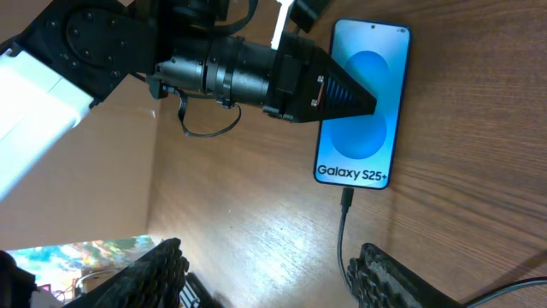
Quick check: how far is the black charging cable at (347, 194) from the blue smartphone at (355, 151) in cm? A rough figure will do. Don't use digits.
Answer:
six centimetres
